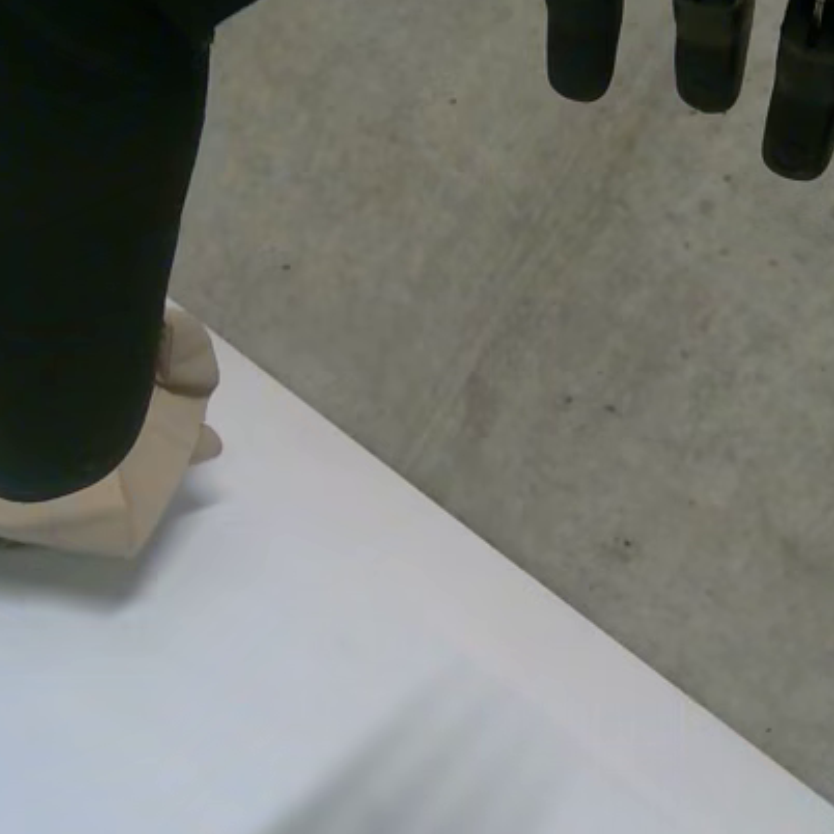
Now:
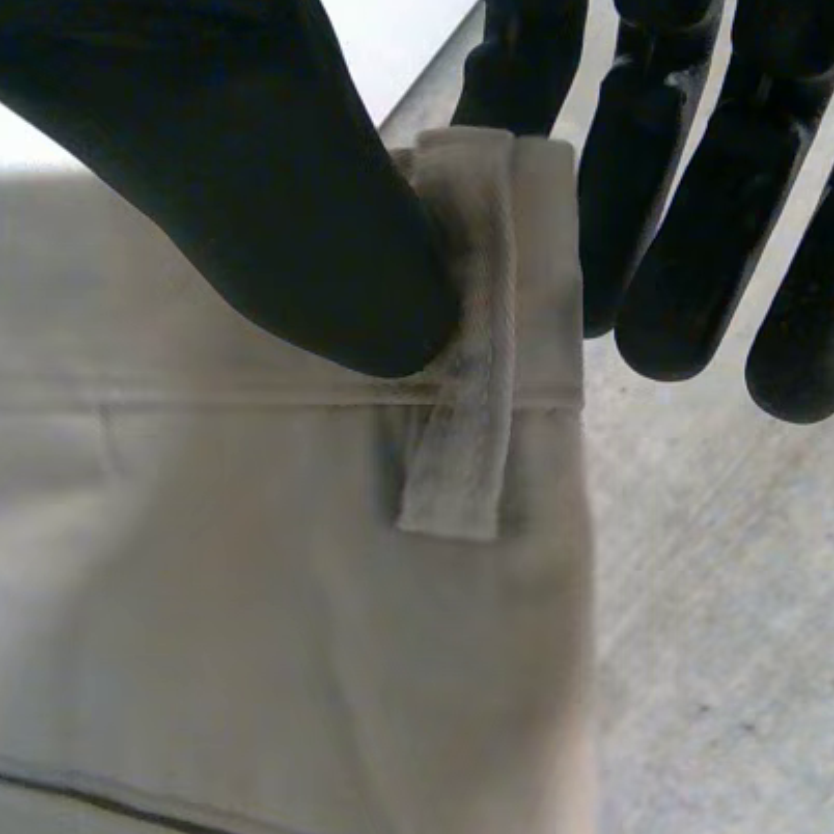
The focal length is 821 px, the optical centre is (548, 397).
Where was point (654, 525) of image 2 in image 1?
[501, 235]
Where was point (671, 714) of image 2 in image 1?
[539, 410]
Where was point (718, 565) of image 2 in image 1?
[566, 263]
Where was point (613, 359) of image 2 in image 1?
[438, 70]
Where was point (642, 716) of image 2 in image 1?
[513, 417]
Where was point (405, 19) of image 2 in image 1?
out of view
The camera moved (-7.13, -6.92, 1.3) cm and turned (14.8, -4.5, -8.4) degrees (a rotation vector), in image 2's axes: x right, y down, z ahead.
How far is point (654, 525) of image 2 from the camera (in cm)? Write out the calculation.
Same point in image 1: (501, 235)
Lens distortion: small
Without the rotation = (501, 235) rotated by (-14.8, 4.5, 8.4) degrees = (574, 448)
Shift in x = 574 − 654 = -80 px
Pixels from centre = 574 − 548 = 26 px
Depth = (focal length × move right − pixels from centre × move ahead) ÷ shift = (821 × (-7.13) − 26 × 1.3) ÷ (-80) = (-5853.73 − 33.8) ÷ (-80) = -5887.53 ÷ (-80) = 73.6 cm
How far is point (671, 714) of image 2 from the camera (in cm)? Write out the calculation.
Same point in image 1: (539, 410)
Lens distortion: small
Without the rotation = (539, 410) rotated by (-14.8, 4.5, 8.4) degrees = (587, 631)
Shift in x = 587 − 671 = -84 px
Pixels from centre = 587 − 548 = 39 px
Depth = (focal length × move right − pixels from centre × move ahead) ÷ shift = (821 × (-7.13) − 39 × 1.3) ÷ (-84) = (-5853.73 − 50.7) ÷ (-84) = -5904.43 ÷ (-84) = 70.3 cm
